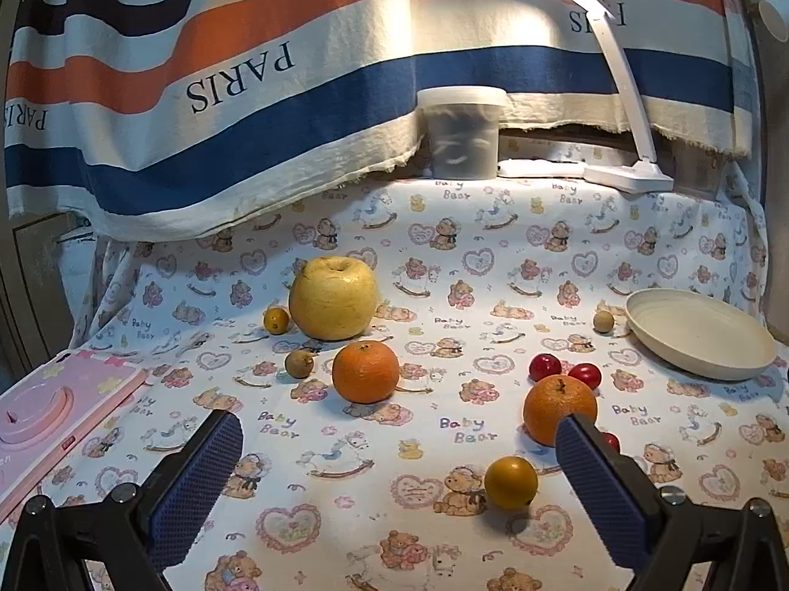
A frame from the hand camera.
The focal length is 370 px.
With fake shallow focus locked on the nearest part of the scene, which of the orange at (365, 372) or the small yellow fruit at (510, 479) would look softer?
The orange.
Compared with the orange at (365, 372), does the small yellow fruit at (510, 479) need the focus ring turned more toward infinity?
No.
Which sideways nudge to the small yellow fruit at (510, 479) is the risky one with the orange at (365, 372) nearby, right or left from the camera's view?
Left.
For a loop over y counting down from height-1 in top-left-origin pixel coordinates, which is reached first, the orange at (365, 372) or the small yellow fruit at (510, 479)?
The small yellow fruit.
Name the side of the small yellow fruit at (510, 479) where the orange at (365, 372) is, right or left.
Left.
